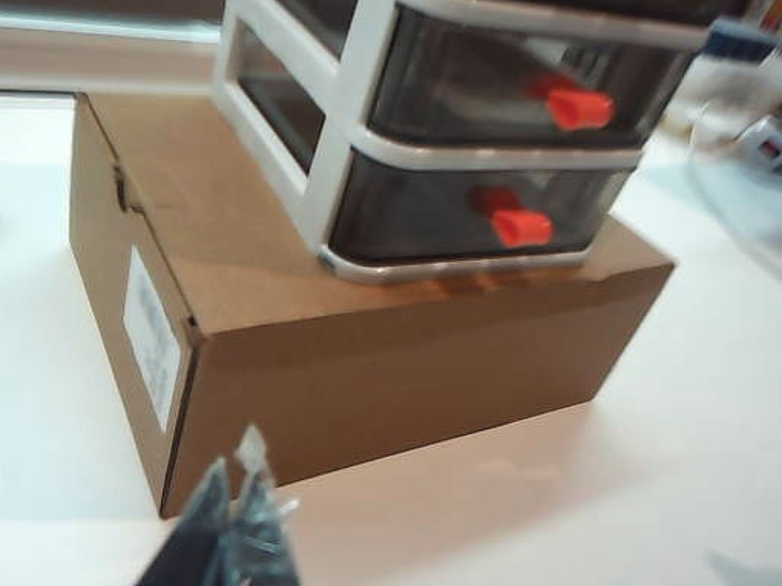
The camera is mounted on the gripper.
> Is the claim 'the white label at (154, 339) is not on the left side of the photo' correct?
No
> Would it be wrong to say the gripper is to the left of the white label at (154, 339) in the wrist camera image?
Yes
